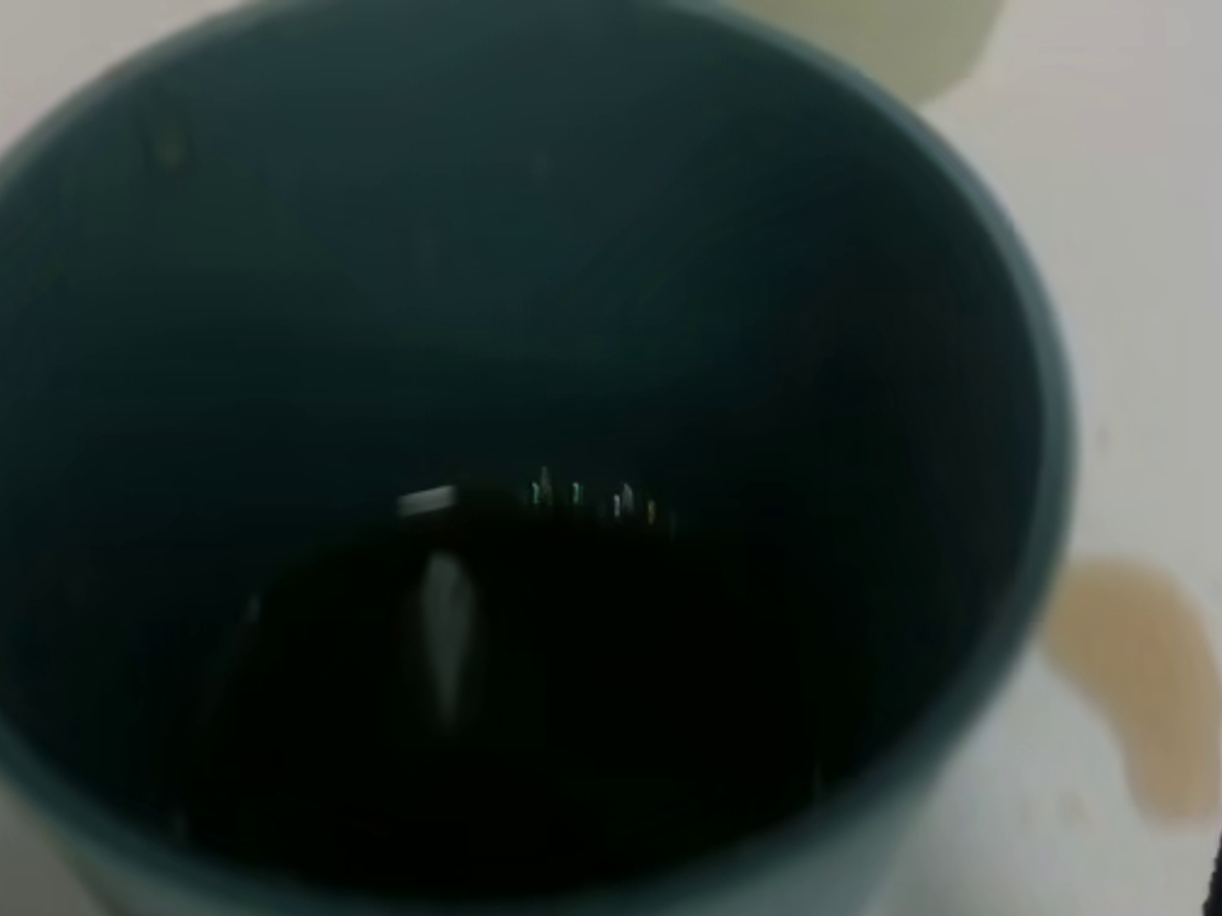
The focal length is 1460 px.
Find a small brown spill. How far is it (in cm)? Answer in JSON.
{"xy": [1126, 637], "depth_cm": 17.2}
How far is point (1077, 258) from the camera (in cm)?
20.8
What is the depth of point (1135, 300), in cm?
20.4
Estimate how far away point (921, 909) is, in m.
0.152
